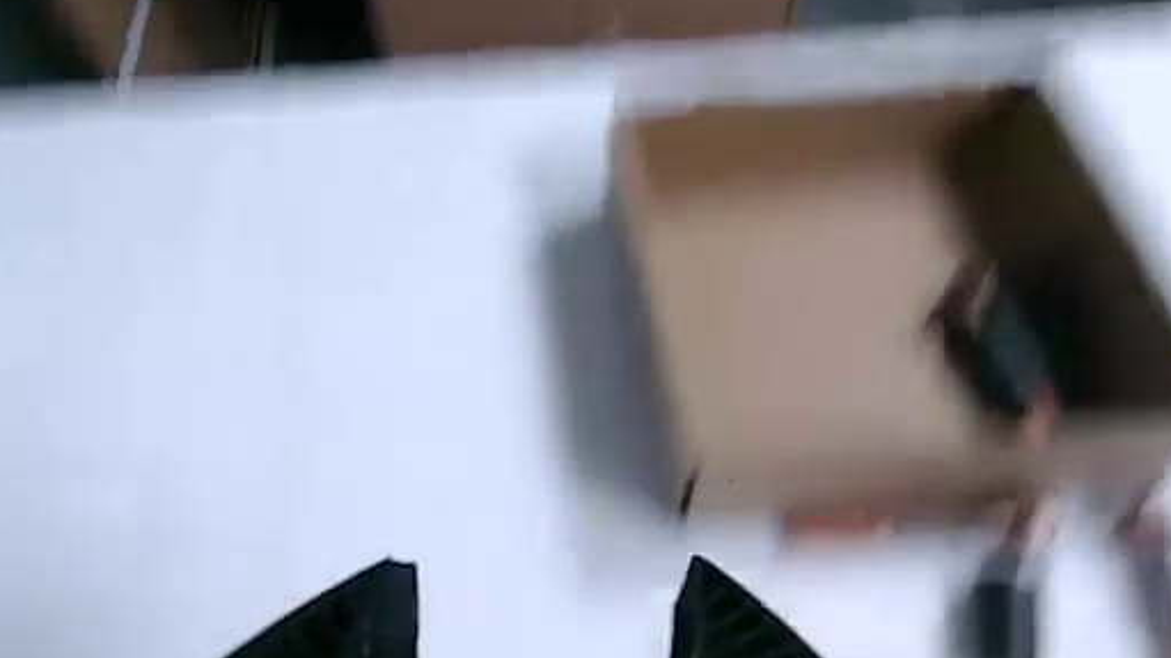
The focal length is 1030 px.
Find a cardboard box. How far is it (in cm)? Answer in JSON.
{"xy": [800, 230], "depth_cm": 38.9}
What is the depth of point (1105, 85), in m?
0.42
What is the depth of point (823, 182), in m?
0.40
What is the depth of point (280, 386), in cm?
37.6
